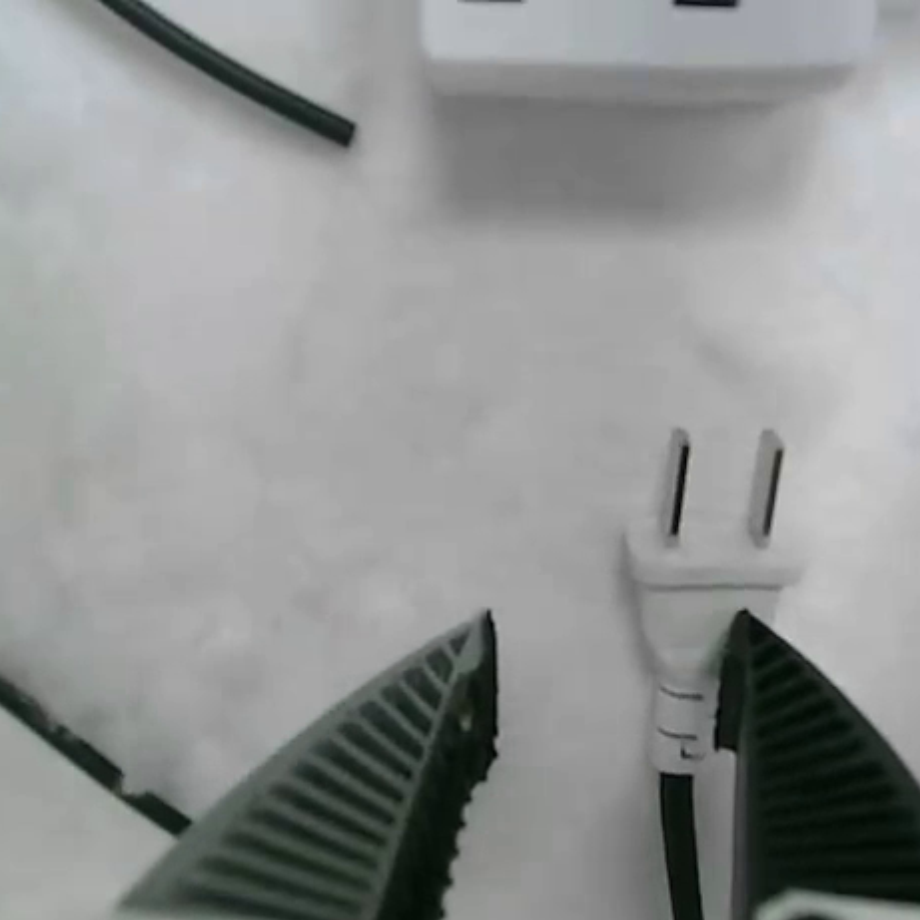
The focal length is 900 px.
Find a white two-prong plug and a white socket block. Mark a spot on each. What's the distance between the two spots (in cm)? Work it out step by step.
White two-prong plug: pixel (701, 567), depth ≈ 13.2 cm
White socket block: pixel (661, 50), depth ≈ 10.6 cm
Offset across the image ≈ 6.4 cm
Depth offset = 13.2 - 10.6 = 2.6 cm
Total distance = √(offset across the image² + depth offset²) = √(6.4² + 2.6²) = 6.9 cm
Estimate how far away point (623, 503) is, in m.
0.136
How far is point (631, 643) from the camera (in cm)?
14.5
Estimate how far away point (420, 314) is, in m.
0.126
